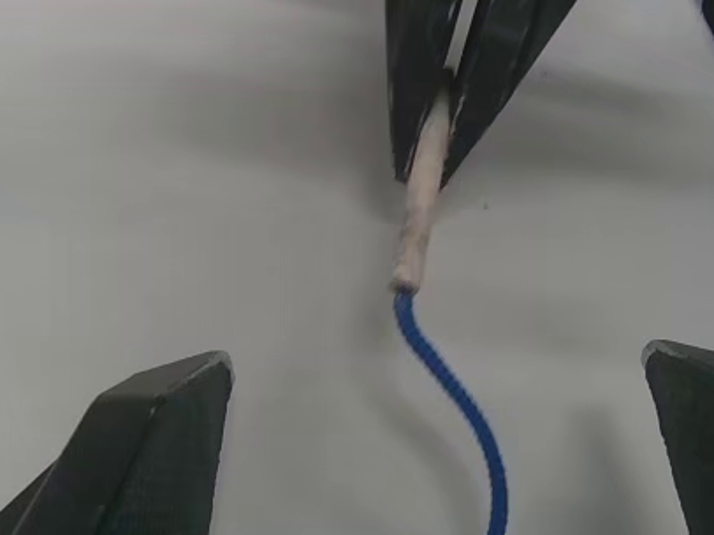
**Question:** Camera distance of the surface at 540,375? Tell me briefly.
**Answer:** The camera is 12.1 centimeters from the surface at 540,375.

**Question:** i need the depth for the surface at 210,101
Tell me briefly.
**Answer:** Looks like 16.0 centimeters.

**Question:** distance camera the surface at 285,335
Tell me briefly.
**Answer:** Around 12.2 centimeters.

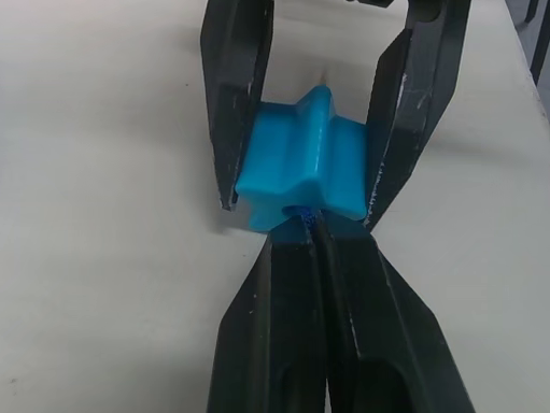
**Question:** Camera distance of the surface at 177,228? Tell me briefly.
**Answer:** The camera is 12.2 centimeters from the surface at 177,228.

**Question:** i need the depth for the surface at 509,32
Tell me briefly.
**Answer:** Looks like 20.9 centimeters.

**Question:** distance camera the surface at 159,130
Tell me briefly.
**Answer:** Around 14.3 centimeters.

